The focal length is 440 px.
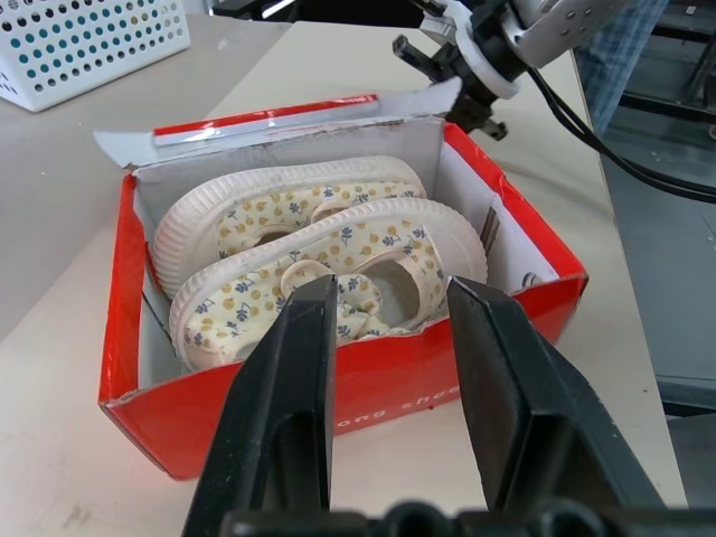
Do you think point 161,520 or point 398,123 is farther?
point 398,123

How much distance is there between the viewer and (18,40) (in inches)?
15.61

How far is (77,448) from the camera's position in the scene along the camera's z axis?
194 mm

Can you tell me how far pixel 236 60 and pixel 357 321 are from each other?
0.451m

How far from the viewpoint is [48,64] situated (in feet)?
1.374

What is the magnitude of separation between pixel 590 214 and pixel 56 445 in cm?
34.7

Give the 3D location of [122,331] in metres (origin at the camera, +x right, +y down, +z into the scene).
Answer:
(-0.085, 0.022, 0.159)

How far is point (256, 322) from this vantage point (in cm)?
18.0

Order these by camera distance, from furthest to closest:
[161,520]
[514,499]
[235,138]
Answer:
[235,138] > [161,520] > [514,499]

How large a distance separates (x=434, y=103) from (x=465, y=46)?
5.8cm

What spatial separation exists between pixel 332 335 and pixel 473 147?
0.195 metres

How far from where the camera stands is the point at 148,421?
14.4 cm

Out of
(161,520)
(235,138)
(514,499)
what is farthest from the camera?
(235,138)

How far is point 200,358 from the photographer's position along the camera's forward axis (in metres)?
0.178

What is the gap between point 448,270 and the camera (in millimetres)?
211

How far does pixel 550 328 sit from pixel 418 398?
2.50 inches

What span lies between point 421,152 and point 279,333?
0.222 metres

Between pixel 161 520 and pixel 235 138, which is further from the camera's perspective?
pixel 235 138

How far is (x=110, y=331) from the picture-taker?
0.155m

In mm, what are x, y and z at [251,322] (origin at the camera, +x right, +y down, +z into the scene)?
(-43, 21, 180)

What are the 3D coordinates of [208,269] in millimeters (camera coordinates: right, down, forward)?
(-63, -1, 188)

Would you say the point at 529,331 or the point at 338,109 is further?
the point at 338,109

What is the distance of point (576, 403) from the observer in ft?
0.199
